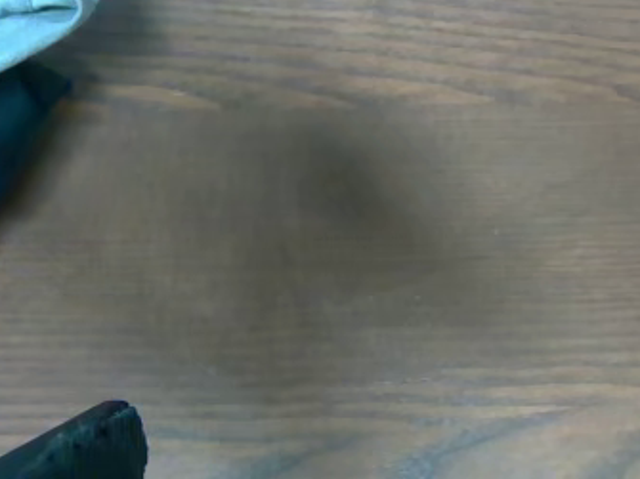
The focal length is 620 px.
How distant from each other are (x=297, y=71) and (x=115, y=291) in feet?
0.51

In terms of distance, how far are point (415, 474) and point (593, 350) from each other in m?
0.11

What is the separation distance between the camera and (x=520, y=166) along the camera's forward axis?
0.35m

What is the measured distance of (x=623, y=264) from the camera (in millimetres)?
326

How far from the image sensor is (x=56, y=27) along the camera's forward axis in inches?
10.24

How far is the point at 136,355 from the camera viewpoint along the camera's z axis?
0.32 metres

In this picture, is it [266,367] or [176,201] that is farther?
[176,201]

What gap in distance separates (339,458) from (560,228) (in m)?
0.17

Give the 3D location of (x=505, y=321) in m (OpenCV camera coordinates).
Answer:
(0.098, 0.044, 0.318)

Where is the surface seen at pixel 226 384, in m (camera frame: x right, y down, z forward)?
(-0.043, 0.069, 0.314)

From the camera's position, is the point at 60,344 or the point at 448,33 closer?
the point at 60,344

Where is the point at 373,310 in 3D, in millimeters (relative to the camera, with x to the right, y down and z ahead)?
(28, 36, 323)

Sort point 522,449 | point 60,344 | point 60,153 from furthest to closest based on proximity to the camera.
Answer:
point 60,153 > point 60,344 > point 522,449

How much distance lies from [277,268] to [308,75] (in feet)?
0.39

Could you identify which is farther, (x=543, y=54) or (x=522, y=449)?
(x=543, y=54)

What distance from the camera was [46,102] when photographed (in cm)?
30.1

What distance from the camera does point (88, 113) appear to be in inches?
14.33

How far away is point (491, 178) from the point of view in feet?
1.13

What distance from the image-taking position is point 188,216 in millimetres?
342

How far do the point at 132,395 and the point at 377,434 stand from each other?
11.6 cm

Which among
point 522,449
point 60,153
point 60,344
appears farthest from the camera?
point 60,153

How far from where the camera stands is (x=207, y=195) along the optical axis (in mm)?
346

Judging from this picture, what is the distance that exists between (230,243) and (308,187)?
5.1 centimetres
